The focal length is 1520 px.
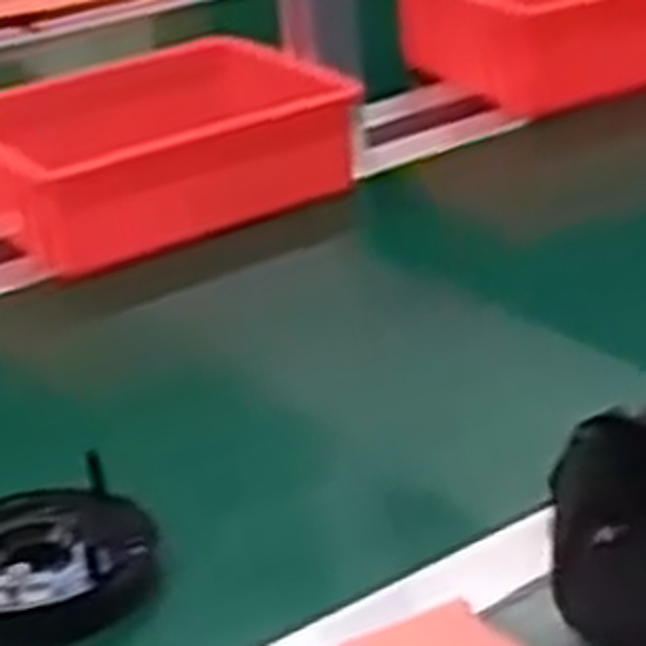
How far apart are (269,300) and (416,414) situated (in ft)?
0.44

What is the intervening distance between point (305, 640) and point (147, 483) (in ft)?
0.94

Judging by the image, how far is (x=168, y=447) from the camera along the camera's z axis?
0.90 metres

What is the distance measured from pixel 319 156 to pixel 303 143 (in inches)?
0.69

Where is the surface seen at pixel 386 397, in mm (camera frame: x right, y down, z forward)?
(37, 43, 876)

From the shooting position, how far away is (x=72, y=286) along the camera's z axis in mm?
977

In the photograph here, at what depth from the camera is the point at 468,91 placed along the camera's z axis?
124.1cm

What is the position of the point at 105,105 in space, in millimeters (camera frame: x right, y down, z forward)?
(-144, -143, 1032)

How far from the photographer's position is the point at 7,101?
103.2 centimetres

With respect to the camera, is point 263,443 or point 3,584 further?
point 263,443

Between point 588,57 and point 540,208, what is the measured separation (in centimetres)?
12.1

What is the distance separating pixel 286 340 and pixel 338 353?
3.6 centimetres

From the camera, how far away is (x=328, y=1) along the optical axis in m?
1.09

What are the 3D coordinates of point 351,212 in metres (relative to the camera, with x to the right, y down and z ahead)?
(0.020, -0.077, 1.077)

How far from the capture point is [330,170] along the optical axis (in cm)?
105.4

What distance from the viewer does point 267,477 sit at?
0.87 metres

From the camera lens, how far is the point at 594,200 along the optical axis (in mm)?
1223

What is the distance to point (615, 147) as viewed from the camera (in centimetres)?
122.4

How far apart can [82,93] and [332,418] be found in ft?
1.04
